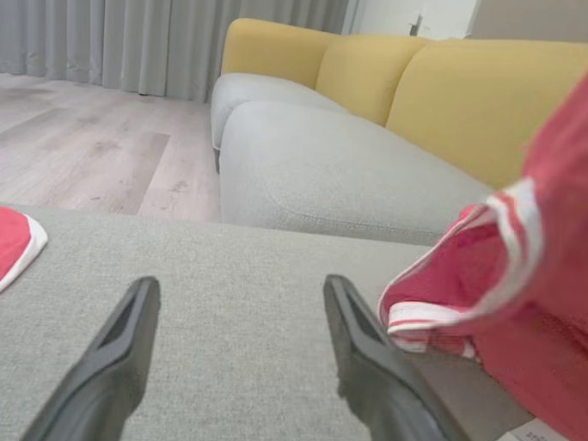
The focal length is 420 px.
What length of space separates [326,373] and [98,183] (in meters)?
1.42

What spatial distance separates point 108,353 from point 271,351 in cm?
18.8

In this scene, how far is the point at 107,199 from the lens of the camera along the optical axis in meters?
1.34

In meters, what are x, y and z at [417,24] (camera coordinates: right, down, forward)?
(0.621, -0.997, 2.318)

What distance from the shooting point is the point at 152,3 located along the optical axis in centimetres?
321.5

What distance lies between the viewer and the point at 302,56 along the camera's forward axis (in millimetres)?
2744

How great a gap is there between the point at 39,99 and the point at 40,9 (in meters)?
1.04

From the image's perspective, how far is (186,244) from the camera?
1.197 ft

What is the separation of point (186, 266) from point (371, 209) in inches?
16.24

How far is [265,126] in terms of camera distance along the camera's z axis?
3.658 ft

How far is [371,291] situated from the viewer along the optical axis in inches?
13.57

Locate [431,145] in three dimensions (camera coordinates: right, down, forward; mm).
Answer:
(416, -226, 1380)

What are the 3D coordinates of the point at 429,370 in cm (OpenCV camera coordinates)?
(8.4, 9.4, 26.7)

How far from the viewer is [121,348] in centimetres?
7.6

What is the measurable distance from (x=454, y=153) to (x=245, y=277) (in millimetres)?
1068

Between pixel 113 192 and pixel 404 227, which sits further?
pixel 113 192

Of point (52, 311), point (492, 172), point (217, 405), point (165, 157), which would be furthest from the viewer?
point (165, 157)

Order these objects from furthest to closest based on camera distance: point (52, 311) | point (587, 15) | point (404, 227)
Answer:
point (587, 15)
point (404, 227)
point (52, 311)

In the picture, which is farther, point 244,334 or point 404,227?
point 404,227

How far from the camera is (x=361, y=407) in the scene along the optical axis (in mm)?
84

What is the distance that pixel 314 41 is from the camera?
2.73m

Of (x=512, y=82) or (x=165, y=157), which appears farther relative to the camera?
(x=165, y=157)

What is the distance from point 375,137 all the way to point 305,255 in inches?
33.25
